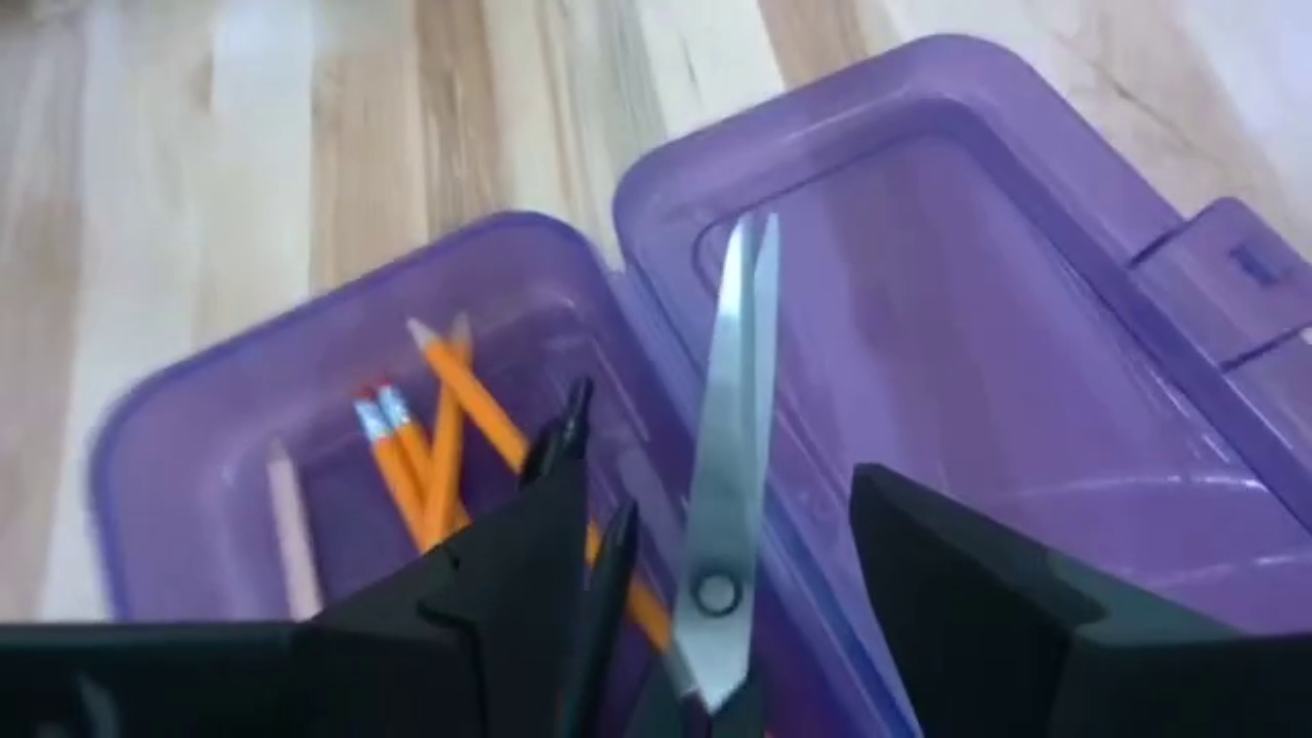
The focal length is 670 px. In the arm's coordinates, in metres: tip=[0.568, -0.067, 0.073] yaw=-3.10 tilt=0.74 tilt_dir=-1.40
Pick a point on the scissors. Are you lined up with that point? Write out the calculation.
Scissors: pixel (708, 665)
Going straight down, the gripper lands at: (726, 518)
Gap right in the image ≈ -0.005 m
Gap up in the image ≈ -0.029 m
Image right, in the arm's axes = (cos(yaw), sin(yaw)) = (cos(-3.10), sin(-3.10)) = (-0.999, -0.042)
Image up, in the arm's axes = (-sin(yaw), cos(yaw)) = (0.042, -0.999)
Move = gap right × image right + gap up × image up = -0.005 × (-0.999, -0.042) + (-0.029) × (0.042, -0.999) = (0.004, 0.029) m
Target = tip + move = (0.568, -0.067) + (0.004, 0.029) = (0.572, -0.038) m
Distance to move = √(0.004² + 0.029²) = 0.029 m
Lined up (within 0.02 m)? 0.029 ≥ 0.02, so no
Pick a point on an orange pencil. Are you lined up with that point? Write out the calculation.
Orange pencil: pixel (390, 458)
Going straight down, the gripper lands at: (726, 518)
Gap right in the image ≈ -0.096 m
Gap up in the image ≈ 0.023 m
Image right, in the arm's axes = (cos(yaw), sin(yaw)) = (cos(-3.10), sin(-3.10)) = (-0.999, -0.042)
Image up, in the arm's axes = (-sin(yaw), cos(yaw)) = (0.042, -0.999)
Move = gap right × image right + gap up × image up = -0.096 × (-0.999, -0.042) + 0.023 × (0.042, -0.999) = (0.097, -0.019) m
Target = tip + move = (0.568, -0.067) + (0.097, -0.019) = (0.665, -0.086) m
Distance to move = √(0.097² + (-0.019)²) = 0.099 m
Lined up (within 0.02 m)? 0.099 ≥ 0.02, so no
